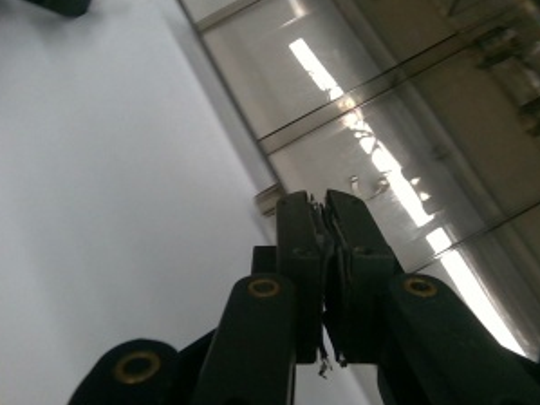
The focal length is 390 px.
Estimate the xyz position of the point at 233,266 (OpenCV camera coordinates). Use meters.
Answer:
(-0.015, 0.026, 0.162)

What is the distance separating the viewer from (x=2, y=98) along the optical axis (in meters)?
0.19

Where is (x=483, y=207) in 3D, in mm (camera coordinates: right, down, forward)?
(85, 2, 154)

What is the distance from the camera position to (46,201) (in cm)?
17.9

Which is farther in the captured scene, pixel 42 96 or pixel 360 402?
pixel 42 96

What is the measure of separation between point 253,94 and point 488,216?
0.367 ft

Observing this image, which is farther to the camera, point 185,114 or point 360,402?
point 185,114

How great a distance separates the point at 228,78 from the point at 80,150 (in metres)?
0.08

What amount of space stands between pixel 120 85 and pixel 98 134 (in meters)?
0.03

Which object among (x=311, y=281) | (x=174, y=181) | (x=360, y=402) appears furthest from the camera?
(x=174, y=181)

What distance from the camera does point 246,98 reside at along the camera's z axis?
0.18m

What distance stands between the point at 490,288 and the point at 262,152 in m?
0.11

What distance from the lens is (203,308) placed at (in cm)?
16.0

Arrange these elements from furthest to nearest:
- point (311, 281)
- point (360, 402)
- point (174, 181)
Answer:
point (174, 181)
point (360, 402)
point (311, 281)

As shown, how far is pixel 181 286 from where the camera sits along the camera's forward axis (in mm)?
162

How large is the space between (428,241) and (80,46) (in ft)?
0.61

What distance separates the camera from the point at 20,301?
0.556 feet

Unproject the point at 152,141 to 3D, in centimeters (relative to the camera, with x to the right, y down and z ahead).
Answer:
(-5.3, -2.7, 17.9)

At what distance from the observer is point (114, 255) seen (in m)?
0.17

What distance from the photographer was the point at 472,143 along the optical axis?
0.526 feet

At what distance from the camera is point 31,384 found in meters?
0.16

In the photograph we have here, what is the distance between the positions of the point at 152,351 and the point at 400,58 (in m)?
0.16

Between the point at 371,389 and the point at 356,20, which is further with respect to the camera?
the point at 356,20
